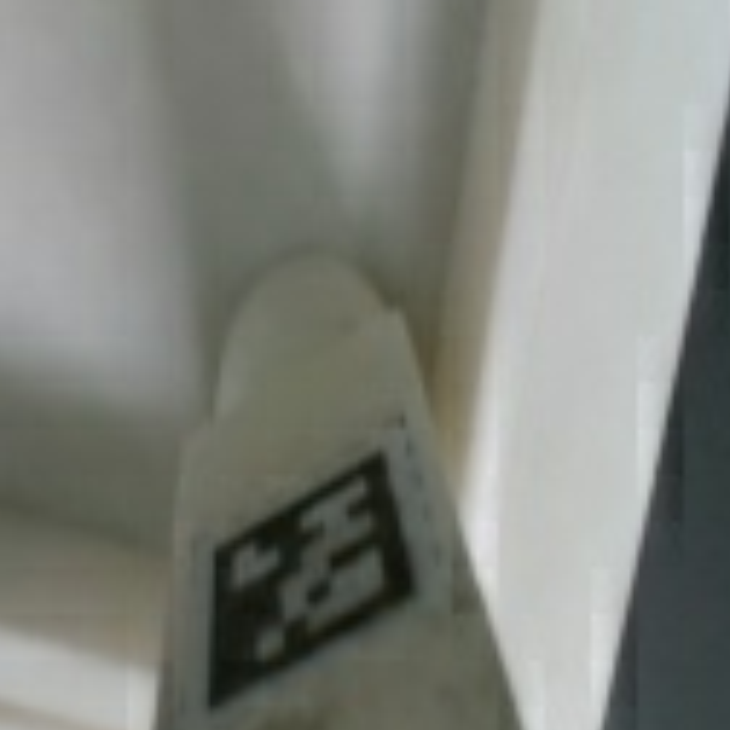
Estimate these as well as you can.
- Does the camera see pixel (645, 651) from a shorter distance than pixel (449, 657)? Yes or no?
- No
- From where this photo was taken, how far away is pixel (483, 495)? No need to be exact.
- ~5 inches
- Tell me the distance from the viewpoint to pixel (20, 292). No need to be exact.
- ~6 inches
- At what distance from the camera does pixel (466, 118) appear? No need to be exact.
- ~6 inches
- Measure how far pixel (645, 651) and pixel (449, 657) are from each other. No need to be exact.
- ~4 inches
